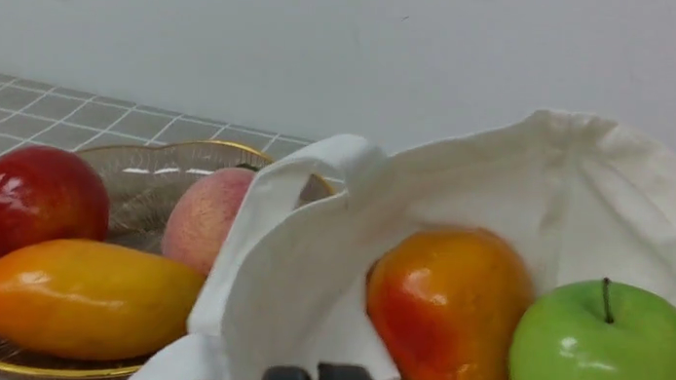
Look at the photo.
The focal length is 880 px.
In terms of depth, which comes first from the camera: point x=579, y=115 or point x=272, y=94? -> point x=579, y=115
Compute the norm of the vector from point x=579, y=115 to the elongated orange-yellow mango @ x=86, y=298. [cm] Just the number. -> 25.6
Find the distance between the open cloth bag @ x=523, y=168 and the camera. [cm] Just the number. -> 43.7
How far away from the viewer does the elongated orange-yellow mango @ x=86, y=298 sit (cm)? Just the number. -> 44.7
